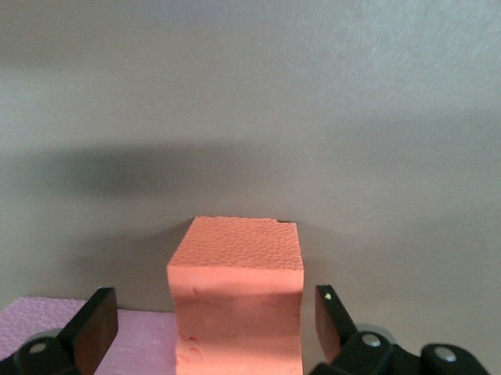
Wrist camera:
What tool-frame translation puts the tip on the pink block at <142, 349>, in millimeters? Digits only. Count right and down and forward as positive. (-43, 44, 18)
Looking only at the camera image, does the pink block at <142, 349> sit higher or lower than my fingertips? lower
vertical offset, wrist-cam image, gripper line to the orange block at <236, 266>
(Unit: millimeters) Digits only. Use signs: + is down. -20
